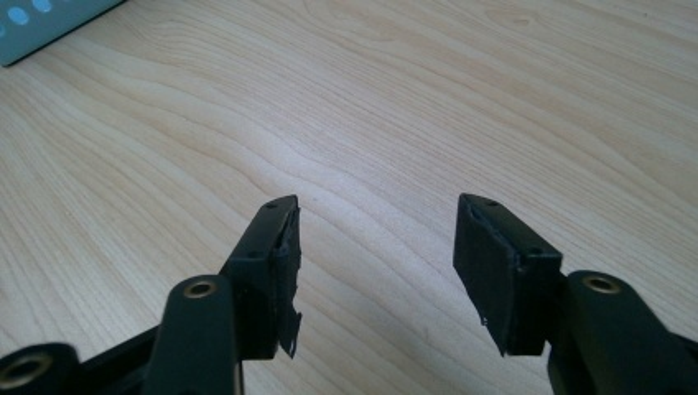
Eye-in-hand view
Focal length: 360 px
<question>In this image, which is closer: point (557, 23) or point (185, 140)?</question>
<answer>point (185, 140)</answer>
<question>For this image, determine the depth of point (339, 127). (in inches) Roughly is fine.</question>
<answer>8</answer>
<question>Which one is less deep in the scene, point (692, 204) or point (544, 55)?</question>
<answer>point (692, 204)</answer>
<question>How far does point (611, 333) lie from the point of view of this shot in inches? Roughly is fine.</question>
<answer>2</answer>
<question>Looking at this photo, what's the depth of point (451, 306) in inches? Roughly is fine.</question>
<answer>6</answer>
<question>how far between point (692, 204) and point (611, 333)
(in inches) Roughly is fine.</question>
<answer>6</answer>
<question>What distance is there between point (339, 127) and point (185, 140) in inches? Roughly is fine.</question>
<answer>3</answer>
